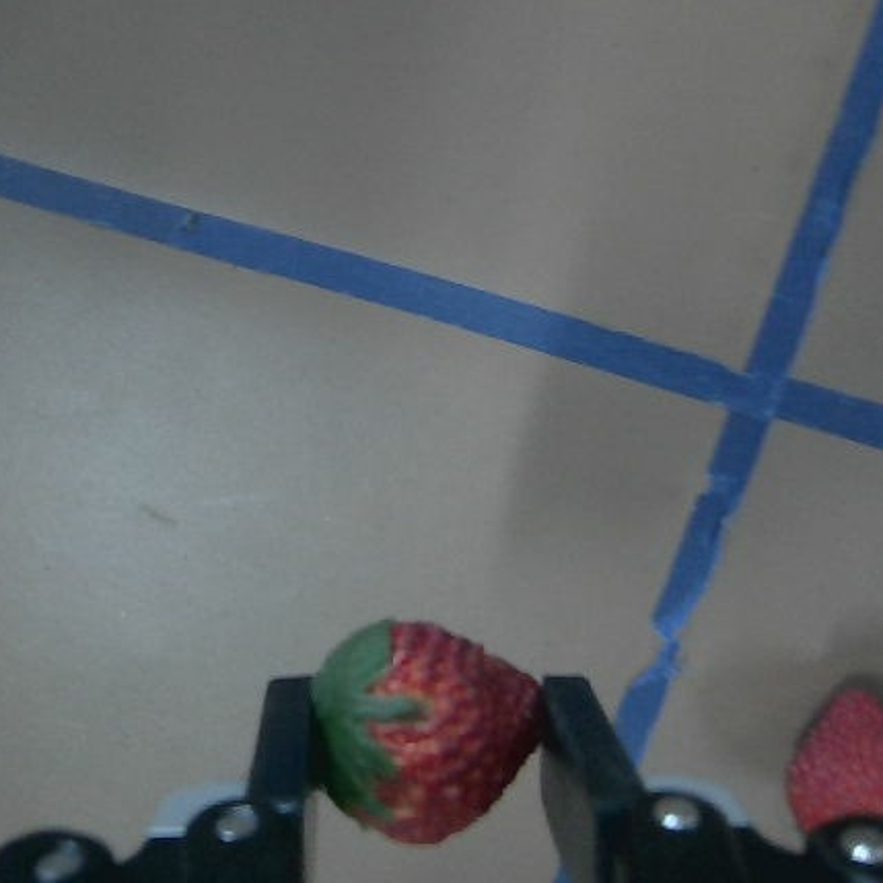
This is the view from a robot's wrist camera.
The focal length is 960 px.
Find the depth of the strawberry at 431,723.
13.2 centimetres
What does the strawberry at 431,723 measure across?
3.1 centimetres
